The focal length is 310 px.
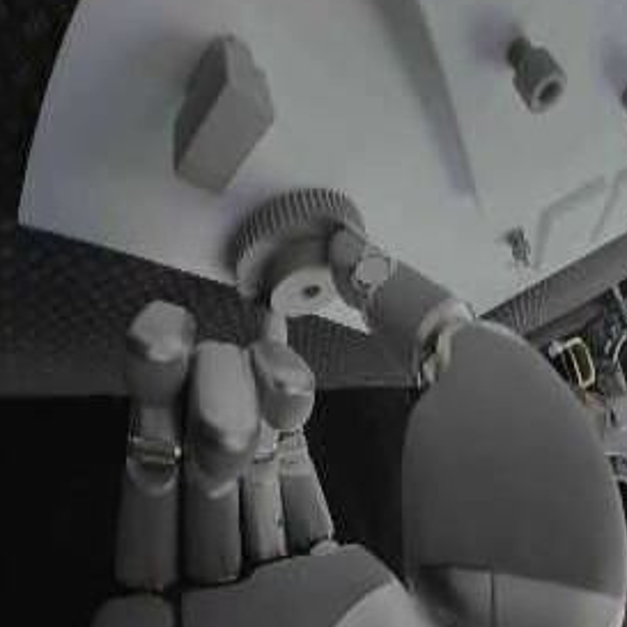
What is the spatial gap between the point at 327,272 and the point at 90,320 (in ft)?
0.403

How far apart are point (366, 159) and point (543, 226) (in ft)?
0.517

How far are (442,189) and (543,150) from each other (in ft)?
0.176

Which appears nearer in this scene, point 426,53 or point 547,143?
point 426,53

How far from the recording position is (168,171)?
92mm

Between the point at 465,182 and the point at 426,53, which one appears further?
the point at 465,182

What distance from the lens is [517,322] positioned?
1.549 feet

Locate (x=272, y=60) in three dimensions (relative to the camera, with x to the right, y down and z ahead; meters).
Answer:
(-0.012, -0.054, 0.074)

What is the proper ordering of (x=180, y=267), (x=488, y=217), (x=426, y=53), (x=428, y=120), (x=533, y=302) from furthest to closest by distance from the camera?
1. (x=533, y=302)
2. (x=488, y=217)
3. (x=180, y=267)
4. (x=428, y=120)
5. (x=426, y=53)

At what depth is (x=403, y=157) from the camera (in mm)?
115

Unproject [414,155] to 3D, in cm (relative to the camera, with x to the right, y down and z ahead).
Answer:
(3.9, -5.1, 11.5)

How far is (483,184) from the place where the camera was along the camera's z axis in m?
0.125

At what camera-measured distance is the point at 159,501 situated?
0.071m

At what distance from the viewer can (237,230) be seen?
0.126 m

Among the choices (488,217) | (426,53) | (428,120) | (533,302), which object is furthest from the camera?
(533,302)

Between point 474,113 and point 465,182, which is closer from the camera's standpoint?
point 474,113

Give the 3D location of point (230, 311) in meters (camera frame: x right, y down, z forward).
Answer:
(-0.049, -0.002, 0.182)

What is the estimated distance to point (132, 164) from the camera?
84 millimetres

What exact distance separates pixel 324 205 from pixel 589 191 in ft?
0.606

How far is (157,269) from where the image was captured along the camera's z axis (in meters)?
0.133

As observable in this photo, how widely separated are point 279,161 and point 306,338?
156mm

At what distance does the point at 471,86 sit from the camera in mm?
82

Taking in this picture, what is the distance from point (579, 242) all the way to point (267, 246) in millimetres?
278
